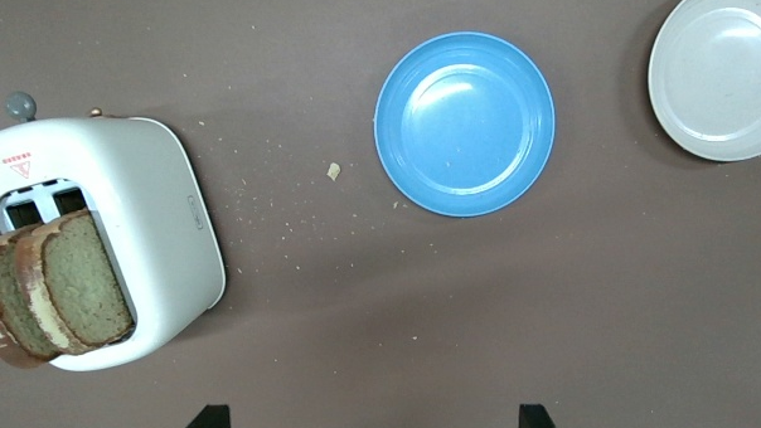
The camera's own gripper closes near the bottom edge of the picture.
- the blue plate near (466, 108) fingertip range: 436mm
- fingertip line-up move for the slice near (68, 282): left by 251mm / up by 4mm
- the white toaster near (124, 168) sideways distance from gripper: left by 238mm
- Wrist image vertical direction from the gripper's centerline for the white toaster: up
